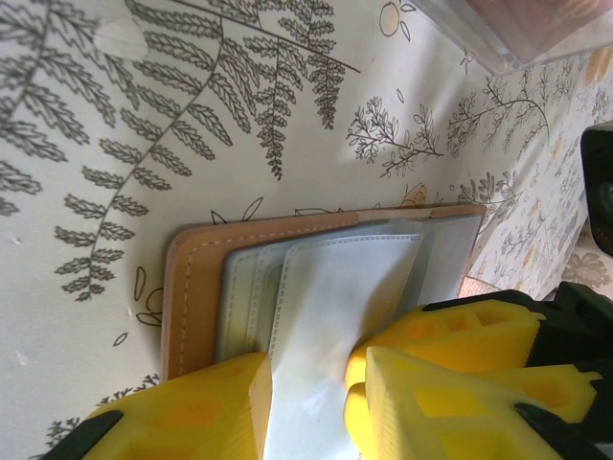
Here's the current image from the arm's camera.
Q1. Who's closer to the camera, point (596, 42) or point (355, 29)?
A1. Point (355, 29), it seems.

Q2. Please tell me the depth of point (162, 319) as seen from the camera. In cm, please.
A2. The depth is 8 cm.

Q3. Which is closer to the camera if you compare point (319, 307) and point (444, 291)?
A3. Going with point (319, 307).

Q4. Camera-to-point (69, 325) range (cm)?
A4. 6 cm, roughly.

Q5. What's the z-distance of point (150, 213) from the camera (cm)?
A5. Around 7 cm.

Q6. How far is it from point (162, 319) over to point (319, 307) (cm)?
A6. Approximately 4 cm.

Q7. Let me check the distance from point (596, 42) to point (69, 325). In cm, please.
A7. Roughly 18 cm in a straight line.

